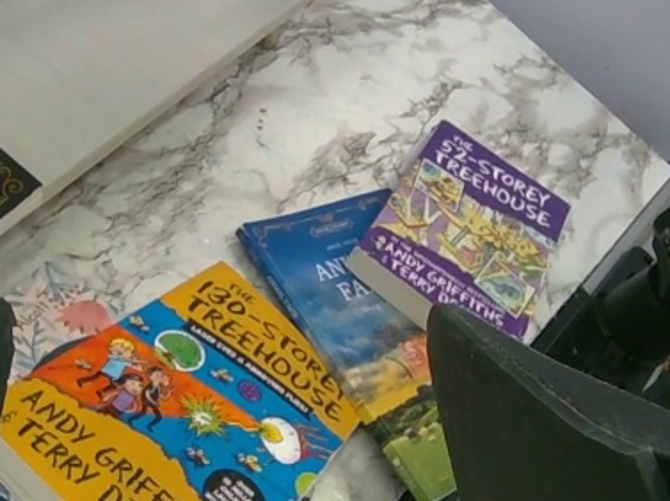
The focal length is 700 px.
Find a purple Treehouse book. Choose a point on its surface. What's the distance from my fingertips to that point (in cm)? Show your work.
Where the fingertips would meet: at (219, 319), depth ≈ 14.9 cm
Purple Treehouse book: at (464, 235), depth ≈ 52.1 cm
Ahead = object depth - fingertip depth = 52.1 - 14.9 = 37.2 cm
Right of the fingertips ≈ 16.6 cm
Down from the fingertips ≈ -1.5 cm
Total distance = √(ahead² + right² + down²) = √(37.2² + 16.6² + (-1.5)²) = 40.8 cm
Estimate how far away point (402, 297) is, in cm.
47.5
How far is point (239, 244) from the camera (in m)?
0.487
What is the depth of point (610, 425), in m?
0.082
